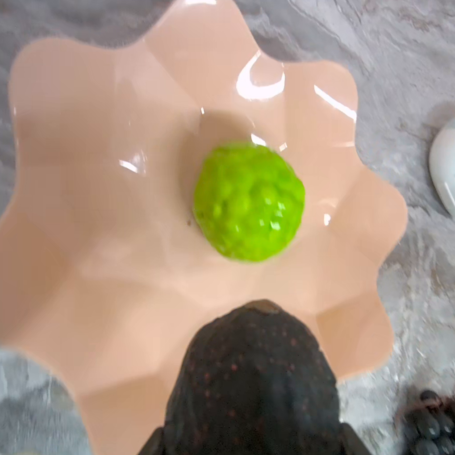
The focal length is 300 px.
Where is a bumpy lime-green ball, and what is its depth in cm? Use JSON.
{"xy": [248, 203], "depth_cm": 15.9}
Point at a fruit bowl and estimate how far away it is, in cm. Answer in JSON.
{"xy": [91, 226], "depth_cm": 16.9}
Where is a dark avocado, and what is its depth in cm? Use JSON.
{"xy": [248, 389], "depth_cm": 7.5}
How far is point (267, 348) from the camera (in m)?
0.080
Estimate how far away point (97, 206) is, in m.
0.171
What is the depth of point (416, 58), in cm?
32.8
